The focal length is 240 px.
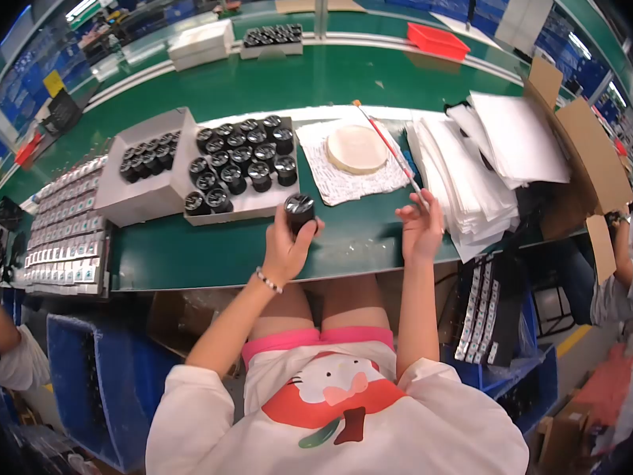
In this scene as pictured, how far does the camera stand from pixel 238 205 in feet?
1.364

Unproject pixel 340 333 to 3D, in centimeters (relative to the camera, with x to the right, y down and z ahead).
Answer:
(5.3, 21.5, 51.3)

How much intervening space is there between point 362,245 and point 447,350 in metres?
0.657

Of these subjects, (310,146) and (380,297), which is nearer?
(310,146)

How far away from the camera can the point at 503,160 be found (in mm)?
312

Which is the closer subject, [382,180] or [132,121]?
[382,180]

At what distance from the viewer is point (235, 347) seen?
301mm

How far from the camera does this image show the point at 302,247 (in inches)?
11.90

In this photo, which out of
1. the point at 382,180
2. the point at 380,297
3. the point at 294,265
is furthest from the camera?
the point at 380,297

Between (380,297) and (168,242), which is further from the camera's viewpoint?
(380,297)

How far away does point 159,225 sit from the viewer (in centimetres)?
43.3

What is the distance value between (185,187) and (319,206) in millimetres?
243

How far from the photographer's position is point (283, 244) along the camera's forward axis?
0.304 m

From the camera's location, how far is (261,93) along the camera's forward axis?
61.5 cm

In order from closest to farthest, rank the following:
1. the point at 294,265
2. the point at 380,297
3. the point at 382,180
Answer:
the point at 294,265
the point at 382,180
the point at 380,297

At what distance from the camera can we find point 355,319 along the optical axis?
1.752 feet

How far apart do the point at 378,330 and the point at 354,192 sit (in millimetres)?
313

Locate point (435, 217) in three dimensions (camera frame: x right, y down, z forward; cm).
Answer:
(17.4, -3.0, 32.6)

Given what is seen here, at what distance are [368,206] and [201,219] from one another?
0.298 meters

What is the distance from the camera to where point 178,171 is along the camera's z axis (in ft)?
1.176

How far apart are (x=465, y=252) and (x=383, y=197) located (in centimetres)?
19.3

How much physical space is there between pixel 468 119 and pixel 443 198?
17.2cm

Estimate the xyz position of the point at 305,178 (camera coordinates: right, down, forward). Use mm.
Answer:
(-20, -109, 438)
